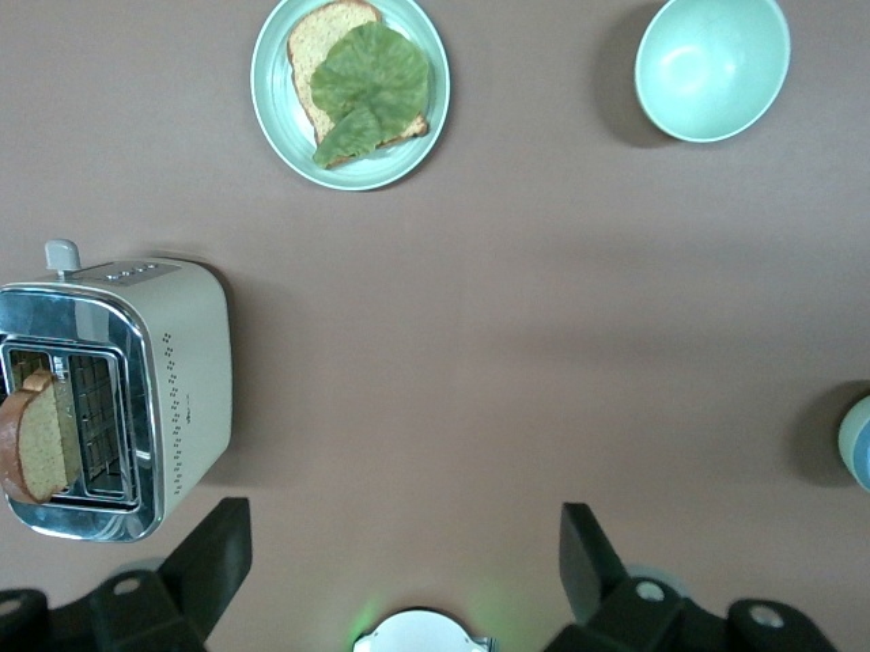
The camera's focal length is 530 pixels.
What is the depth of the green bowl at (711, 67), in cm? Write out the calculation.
Physical span ≈ 13.3 cm
Opposite edges: (635, 71), (786, 71)
Apparent span = 786 - 635 = 151 px
Distance = focal length · physical span / apparent span = 530 · 13.3 / 151 = 46.7 cm
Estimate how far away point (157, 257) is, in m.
0.600
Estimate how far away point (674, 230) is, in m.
0.567
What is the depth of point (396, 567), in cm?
70.4
